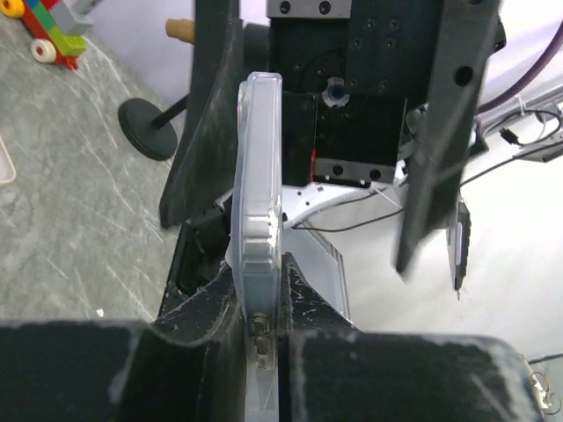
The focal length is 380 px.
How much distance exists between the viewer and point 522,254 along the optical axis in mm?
1397

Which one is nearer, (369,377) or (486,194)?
(369,377)

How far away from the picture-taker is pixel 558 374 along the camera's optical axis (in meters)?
2.136

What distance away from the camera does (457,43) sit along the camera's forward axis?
0.477 feet

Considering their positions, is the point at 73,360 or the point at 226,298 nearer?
the point at 73,360

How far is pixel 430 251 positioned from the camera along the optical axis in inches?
53.65

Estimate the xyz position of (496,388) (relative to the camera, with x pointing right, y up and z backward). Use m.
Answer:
(0.018, -0.015, -0.031)

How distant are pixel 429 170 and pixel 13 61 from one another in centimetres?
52.6

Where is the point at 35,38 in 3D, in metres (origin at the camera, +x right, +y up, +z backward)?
(-0.322, 0.226, -0.494)

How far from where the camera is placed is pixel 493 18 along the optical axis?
14.3cm

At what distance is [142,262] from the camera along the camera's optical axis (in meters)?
0.491

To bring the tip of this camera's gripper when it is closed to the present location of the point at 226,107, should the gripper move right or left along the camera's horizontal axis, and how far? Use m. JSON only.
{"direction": "left", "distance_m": 0.020}

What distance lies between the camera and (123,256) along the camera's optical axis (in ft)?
1.545

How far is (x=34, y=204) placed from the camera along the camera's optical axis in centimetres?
40.2

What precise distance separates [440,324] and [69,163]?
70.54 inches

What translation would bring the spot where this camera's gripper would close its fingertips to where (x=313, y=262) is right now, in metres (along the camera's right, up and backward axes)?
(0.086, -0.111, -0.805)

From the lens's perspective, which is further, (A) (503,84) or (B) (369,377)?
(A) (503,84)

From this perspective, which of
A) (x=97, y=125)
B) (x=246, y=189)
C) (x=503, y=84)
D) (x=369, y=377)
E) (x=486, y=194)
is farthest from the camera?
(x=486, y=194)

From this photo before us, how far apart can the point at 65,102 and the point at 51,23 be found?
0.097 meters

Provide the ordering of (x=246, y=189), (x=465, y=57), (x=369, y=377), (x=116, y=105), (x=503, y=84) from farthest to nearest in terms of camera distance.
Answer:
(x=503, y=84), (x=116, y=105), (x=465, y=57), (x=246, y=189), (x=369, y=377)

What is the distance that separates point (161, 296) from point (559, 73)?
0.826 meters

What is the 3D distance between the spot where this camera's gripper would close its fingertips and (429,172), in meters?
0.067

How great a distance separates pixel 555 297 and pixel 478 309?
0.317 m

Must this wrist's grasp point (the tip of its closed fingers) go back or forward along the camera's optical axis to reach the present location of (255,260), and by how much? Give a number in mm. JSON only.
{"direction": "back", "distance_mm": 68}

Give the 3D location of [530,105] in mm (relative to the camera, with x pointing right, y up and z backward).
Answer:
(475, 202, -715)

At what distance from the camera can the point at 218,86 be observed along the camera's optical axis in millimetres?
166

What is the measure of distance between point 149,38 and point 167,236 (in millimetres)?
353
